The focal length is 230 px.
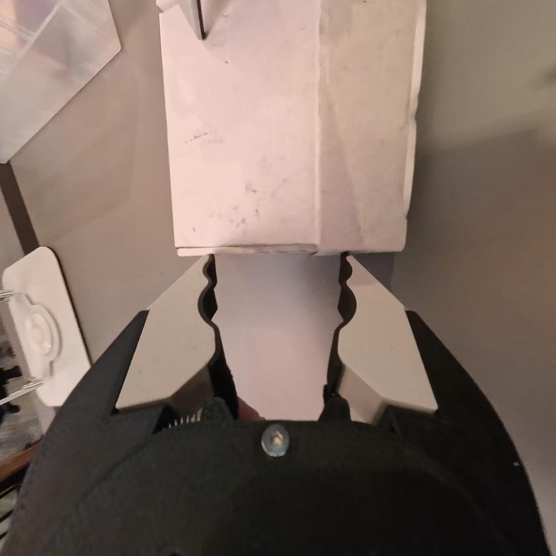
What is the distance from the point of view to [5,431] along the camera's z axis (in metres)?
2.380

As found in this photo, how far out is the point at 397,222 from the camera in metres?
0.126

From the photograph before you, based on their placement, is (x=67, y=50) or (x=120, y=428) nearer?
(x=120, y=428)

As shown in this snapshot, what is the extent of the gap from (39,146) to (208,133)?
0.313 m

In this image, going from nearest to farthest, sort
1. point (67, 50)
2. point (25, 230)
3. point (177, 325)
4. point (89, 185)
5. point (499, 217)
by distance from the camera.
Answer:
point (177, 325) < point (499, 217) < point (67, 50) < point (89, 185) < point (25, 230)

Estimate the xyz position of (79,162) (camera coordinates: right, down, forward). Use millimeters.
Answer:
(-231, -134, 271)

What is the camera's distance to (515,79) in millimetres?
127

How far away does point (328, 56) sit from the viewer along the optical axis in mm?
108

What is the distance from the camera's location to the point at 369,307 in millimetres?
90

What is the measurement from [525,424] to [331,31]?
0.807 ft

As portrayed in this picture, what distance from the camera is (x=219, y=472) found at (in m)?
0.045

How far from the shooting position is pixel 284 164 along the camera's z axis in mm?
123

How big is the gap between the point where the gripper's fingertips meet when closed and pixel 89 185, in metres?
0.266

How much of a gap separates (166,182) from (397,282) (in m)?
0.223

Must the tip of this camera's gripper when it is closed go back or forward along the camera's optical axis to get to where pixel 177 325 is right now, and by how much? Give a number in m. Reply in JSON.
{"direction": "back", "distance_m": 0.069}

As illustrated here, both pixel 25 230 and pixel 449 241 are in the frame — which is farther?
pixel 25 230

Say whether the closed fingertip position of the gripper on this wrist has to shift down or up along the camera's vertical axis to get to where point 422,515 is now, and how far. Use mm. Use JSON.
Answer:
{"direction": "down", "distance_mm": 56}

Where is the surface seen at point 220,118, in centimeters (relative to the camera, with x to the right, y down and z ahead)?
(-3.4, -9.3, 13.6)

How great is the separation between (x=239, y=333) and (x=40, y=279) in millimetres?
324

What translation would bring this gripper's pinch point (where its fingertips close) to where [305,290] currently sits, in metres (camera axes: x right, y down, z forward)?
(0.022, 0.026, 0.038)

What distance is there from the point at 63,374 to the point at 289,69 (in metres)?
0.460

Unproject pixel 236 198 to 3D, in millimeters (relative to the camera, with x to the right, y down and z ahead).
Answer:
(-25, -47, 138)

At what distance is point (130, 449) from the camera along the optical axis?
5.0cm

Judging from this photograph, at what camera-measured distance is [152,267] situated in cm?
25.0

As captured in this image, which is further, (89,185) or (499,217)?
(89,185)

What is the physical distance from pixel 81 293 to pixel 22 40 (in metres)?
0.247

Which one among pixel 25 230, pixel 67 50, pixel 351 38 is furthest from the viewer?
pixel 25 230
